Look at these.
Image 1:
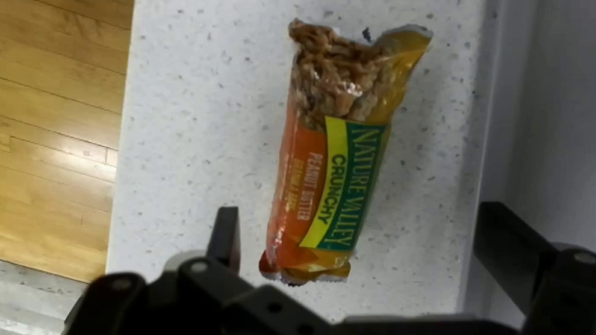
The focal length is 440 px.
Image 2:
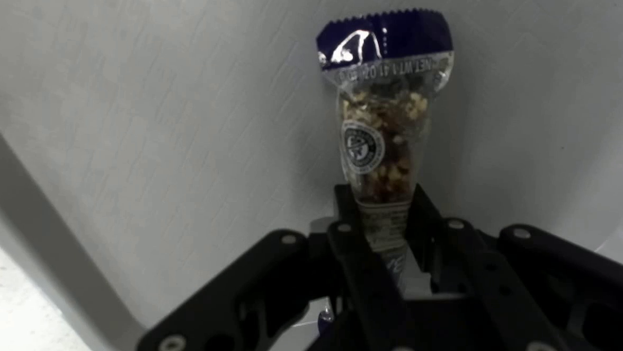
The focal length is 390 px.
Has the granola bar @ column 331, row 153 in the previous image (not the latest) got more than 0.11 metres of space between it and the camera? yes
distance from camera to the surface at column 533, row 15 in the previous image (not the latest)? 0.165 metres
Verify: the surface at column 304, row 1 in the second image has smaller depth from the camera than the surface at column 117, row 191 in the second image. yes
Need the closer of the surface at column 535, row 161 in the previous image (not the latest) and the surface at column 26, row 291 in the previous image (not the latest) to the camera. the surface at column 535, row 161 in the previous image (not the latest)
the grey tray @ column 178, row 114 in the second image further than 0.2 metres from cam no
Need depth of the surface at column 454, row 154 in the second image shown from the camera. 0.173 metres
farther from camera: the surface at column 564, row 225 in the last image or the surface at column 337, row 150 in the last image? the surface at column 564, row 225 in the last image
